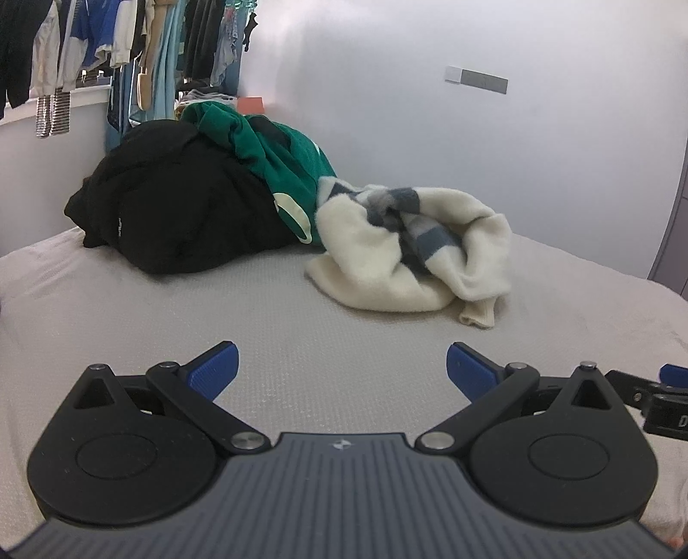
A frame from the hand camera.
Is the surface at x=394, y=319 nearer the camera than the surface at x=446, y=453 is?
no
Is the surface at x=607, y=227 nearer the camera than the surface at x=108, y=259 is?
no
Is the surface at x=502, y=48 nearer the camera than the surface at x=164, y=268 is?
no
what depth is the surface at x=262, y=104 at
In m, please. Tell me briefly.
2.007 metres, roughly.
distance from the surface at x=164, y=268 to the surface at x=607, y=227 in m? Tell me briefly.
Around 2.045 metres.
